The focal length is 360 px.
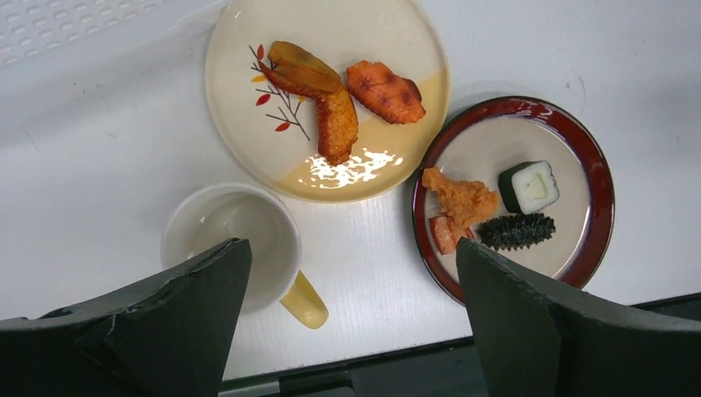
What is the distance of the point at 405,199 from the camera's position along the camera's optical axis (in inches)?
13.08

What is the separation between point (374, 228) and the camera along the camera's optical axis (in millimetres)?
329

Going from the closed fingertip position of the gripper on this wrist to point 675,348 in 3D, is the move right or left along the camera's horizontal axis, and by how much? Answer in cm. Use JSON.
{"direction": "right", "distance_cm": 4.4}

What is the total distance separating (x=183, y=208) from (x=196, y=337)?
12.6 centimetres

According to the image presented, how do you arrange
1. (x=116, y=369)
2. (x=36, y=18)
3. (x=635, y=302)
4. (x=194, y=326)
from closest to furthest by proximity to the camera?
(x=116, y=369), (x=194, y=326), (x=36, y=18), (x=635, y=302)

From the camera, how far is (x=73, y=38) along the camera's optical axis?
0.919 ft

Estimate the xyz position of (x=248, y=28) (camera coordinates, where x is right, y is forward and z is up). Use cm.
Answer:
(-8.9, 29.6, 15.1)

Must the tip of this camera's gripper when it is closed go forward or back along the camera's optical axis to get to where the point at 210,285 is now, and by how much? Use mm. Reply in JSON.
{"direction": "back", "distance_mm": 39}

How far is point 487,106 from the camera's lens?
31.7 centimetres

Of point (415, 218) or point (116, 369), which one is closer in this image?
point (116, 369)

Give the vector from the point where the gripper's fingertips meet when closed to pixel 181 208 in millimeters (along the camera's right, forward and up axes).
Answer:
(-100, 59, 19)

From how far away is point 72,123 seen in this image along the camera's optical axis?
0.29 m

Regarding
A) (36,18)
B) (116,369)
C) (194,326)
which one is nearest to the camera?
(116,369)

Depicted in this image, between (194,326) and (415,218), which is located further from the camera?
(415,218)

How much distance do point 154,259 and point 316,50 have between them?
225 millimetres

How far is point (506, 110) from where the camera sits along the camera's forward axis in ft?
1.07

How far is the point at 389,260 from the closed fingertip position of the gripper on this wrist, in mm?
189

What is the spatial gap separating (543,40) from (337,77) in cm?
21.7

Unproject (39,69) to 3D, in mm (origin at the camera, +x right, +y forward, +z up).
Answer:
(-249, 280, 111)

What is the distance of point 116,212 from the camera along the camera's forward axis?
0.966 ft

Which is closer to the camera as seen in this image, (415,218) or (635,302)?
(415,218)

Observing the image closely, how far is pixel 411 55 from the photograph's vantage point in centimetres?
32.0

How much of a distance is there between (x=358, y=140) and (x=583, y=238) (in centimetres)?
24.8

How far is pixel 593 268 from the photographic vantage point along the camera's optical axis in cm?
34.2

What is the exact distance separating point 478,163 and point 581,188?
118mm

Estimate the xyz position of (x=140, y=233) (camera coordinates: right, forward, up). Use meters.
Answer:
(-0.179, 0.298, -0.021)

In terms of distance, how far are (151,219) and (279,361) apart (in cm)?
16.7
